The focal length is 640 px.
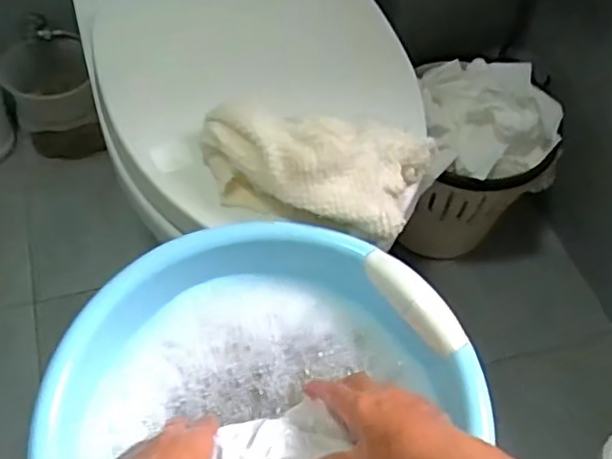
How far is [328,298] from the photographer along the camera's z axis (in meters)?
0.603

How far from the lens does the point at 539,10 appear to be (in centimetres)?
99.1

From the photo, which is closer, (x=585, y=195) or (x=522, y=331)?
(x=585, y=195)

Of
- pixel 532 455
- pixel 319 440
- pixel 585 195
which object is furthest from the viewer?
pixel 585 195

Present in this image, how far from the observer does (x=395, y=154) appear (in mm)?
619

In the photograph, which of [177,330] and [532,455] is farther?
[532,455]

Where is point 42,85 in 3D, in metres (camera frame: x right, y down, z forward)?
(-0.463, -0.253, 1.125)

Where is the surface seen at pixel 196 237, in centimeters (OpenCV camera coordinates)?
(-10.3, 0.7, 59.9)

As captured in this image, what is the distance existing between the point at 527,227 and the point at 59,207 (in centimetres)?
86.6

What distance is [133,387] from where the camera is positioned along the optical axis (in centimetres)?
54.7

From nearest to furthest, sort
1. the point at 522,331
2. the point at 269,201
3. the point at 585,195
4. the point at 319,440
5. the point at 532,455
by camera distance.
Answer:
the point at 319,440 → the point at 269,201 → the point at 532,455 → the point at 585,195 → the point at 522,331

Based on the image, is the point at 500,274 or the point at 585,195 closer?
the point at 585,195

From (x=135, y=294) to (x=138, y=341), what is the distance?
43 millimetres

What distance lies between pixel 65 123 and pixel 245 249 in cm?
68.0

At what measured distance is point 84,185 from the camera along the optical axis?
124.5 centimetres

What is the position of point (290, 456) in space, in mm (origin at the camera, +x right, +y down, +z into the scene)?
(-13, 187, 528)

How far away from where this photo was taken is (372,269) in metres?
0.574

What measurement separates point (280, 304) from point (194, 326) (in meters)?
0.082

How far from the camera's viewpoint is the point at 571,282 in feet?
3.685

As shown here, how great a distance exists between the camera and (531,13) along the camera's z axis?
1.004 m

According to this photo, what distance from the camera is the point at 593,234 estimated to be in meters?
1.072

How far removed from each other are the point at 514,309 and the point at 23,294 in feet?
2.835

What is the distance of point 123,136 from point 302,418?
13.56 inches
